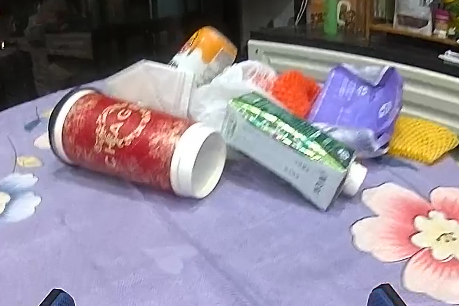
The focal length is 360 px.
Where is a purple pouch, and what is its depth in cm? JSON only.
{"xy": [360, 104], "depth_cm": 40.4}
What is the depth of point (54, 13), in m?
2.229
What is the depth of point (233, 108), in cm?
31.7
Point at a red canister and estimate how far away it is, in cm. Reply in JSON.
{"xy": [135, 149], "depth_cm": 30.6}
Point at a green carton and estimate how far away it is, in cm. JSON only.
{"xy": [289, 151], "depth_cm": 29.5}
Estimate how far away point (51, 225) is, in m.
0.295
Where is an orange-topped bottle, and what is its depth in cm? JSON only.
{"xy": [206, 55], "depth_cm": 40.6}
